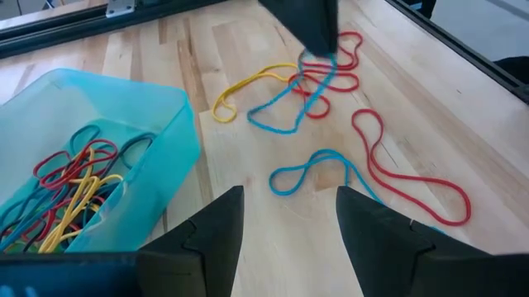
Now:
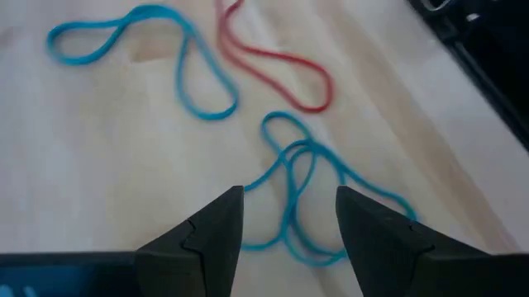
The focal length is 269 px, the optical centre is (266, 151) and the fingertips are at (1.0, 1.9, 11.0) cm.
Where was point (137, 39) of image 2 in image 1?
[316, 174]
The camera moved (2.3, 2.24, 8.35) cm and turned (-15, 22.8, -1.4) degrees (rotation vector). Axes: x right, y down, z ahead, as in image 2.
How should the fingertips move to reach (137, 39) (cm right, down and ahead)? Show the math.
In image 1: (316, 174)
Lens distortion: small
Without the rotation = (316, 174) rotated by (15, -22.8, 1.4) degrees = (207, 102)
Shift in x = 207 - 137 = 70 px
Pixels from centre = 207 - 266 = -59 px
Depth = (focal length · move right - pixels from centre · move ahead) / shift = (269 · 2.3 - (-59) · 8.35) / 70 = (618.7 - (-492.65)) / 70 = 1111.35 / 70 = 15.9 cm
Right of the camera = (x - centre x) · depth / focal length = (137 - 266) · 15.9 / 269 = -7.6 cm
Down from the camera = (y - centre y) · depth / focal length = (39 - 151) · 15.9 / 269 = -6.6 cm
From the fingertips = (right, down, depth) - fingertips = (-7.6, -6.6, 15.9) - (1.0, 1.9, 11.0) = (-8.6, -8.5, 4.9) cm
Would the fingertips close on that exact spot? no
